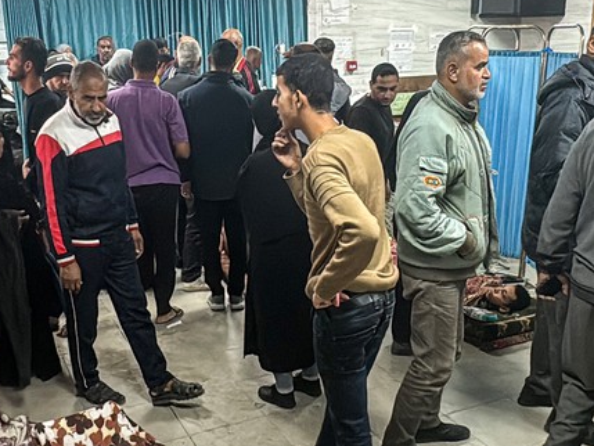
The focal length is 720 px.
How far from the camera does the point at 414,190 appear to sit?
2560mm

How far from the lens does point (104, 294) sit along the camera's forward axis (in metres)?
5.07

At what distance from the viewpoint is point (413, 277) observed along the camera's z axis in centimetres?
265

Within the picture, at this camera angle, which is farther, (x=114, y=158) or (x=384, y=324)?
(x=114, y=158)

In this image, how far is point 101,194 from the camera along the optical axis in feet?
10.4

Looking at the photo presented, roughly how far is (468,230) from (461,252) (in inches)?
3.3

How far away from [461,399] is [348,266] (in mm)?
1678

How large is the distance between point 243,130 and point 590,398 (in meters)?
2.61

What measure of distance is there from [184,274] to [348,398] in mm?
3064

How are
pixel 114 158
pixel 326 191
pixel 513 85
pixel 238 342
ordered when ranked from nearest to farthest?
pixel 326 191 → pixel 114 158 → pixel 238 342 → pixel 513 85

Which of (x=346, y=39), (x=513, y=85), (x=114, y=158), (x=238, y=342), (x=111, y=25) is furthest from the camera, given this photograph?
(x=111, y=25)

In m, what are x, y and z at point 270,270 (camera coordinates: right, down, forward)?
(-0.11, 0.21, 3.10)

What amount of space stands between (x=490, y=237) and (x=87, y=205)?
5.58 feet

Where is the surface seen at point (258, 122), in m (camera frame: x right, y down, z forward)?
(-0.23, -0.62, 4.56)

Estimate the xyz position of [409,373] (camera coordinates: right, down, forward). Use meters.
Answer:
(0.43, 0.58, 2.69)

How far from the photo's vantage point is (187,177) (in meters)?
4.41

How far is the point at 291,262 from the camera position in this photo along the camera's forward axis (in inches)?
122

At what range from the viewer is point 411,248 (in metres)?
2.65

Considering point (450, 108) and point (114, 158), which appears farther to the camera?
point (114, 158)

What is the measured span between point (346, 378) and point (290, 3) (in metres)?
10.3

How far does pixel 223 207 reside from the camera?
444 cm

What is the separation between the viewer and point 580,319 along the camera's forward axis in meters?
2.39

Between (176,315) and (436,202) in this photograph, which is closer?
(436,202)
